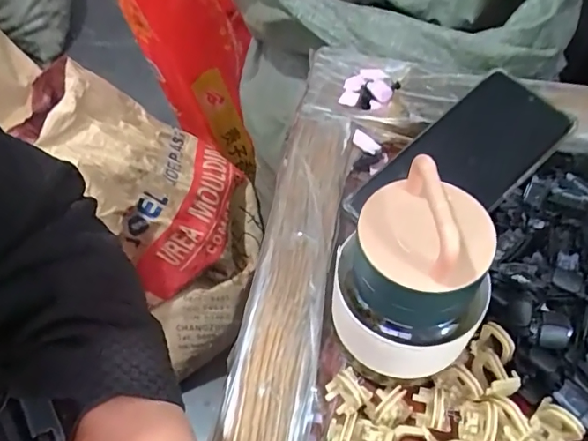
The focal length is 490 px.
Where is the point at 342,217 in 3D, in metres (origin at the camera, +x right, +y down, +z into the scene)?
(0.034, -0.002, 0.343)

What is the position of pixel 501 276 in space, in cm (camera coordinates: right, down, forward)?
(12.9, 3.5, 29.7)

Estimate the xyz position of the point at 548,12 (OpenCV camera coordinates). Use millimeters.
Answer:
(225, -183, 419)

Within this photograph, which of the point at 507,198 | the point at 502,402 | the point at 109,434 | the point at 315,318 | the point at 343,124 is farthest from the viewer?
the point at 343,124

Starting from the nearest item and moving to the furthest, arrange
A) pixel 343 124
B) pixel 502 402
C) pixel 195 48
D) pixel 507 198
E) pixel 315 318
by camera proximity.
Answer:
pixel 502 402
pixel 315 318
pixel 507 198
pixel 343 124
pixel 195 48

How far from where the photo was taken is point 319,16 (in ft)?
1.63

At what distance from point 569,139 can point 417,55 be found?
0.570 feet

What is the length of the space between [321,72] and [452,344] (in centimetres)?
28.2

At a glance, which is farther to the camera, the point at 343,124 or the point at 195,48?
the point at 195,48

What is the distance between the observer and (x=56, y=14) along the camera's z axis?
67.18 inches

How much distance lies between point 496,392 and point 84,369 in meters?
0.20

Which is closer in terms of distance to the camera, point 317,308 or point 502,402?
point 502,402

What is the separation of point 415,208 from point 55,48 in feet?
5.98

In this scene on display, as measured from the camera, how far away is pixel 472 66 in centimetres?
44.8

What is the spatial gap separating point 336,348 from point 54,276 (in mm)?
156

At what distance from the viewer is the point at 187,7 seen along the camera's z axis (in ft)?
2.33

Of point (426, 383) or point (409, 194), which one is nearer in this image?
point (409, 194)

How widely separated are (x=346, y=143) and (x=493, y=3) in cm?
34.9

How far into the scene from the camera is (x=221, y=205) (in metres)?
0.81

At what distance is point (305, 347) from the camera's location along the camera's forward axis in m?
0.28

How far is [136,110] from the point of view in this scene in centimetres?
77.4

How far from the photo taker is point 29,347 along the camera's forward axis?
0.22 meters

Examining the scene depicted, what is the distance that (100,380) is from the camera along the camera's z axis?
208 millimetres
